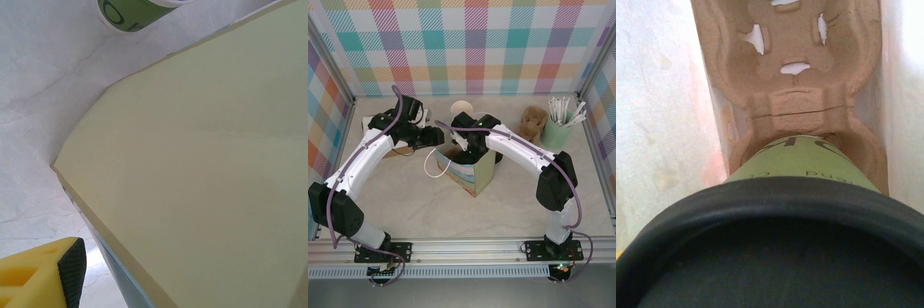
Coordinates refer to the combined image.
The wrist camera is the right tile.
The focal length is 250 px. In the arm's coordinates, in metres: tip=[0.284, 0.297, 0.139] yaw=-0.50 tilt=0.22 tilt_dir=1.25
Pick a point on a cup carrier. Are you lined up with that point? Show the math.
Cup carrier: at (794, 64)
Going straight down, the gripper lands at: (792, 161)
Error right in the image ≈ 0.002 m
Error up in the image ≈ 0.076 m
Image right, in the arm's axes = (cos(yaw), sin(yaw)) = (cos(-0.50), sin(-0.50)) = (0.878, -0.479)
Image up, in the arm's axes = (-sin(yaw), cos(yaw)) = (0.479, 0.878)
Move = error right × image right + error up × image up = 0.002 × (0.878, -0.479) + 0.076 × (0.479, 0.878) = (0.038, 0.066) m
Goal = tip + move = (0.284, 0.297) + (0.038, 0.066) = (0.322, 0.363) m
Distance to move = √(0.038² + 0.066²) = 0.076 m
Lined up (within 0.02 m)? 0.076 ≥ 0.02, so no
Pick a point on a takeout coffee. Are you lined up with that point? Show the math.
Takeout coffee: at (800, 169)
Going straight down, the gripper lands at: (792, 161)
Error right in the image ≈ 0.004 m
Error up in the image ≈ 0.030 m (measured in the arm's xy plane; from this camera angle, the point appears below the landing spot)
Image right, in the arm's axes = (cos(yaw), sin(yaw)) = (cos(-0.50), sin(-0.50)) = (0.878, -0.479)
Image up, in the arm's axes = (-sin(yaw), cos(yaw)) = (0.479, 0.878)
Move = error right × image right + error up × image up = 0.004 × (0.878, -0.479) + 0.030 × (0.479, 0.878) = (0.018, 0.024) m
Goal = tip + move = (0.284, 0.297) + (0.018, 0.024) = (0.302, 0.321) m
Distance to move = √(0.018² + 0.024²) = 0.030 m
Lined up (within 0.02 m)? 0.030 ≥ 0.02, so no
